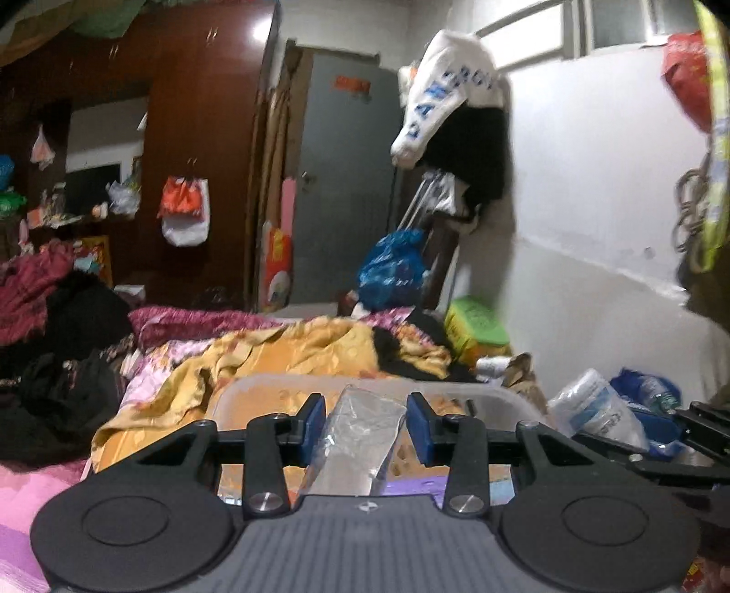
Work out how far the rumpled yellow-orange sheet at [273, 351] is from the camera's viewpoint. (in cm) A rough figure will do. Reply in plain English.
Looks like 108 cm.
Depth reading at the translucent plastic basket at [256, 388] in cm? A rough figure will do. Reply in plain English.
The camera is 28 cm from the translucent plastic basket at [256, 388].
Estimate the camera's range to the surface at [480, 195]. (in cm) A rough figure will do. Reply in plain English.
Looks like 119 cm.
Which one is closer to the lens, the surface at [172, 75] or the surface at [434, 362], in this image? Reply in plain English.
The nearer one is the surface at [434, 362].
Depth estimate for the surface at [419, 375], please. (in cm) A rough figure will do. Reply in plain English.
The depth is 100 cm.
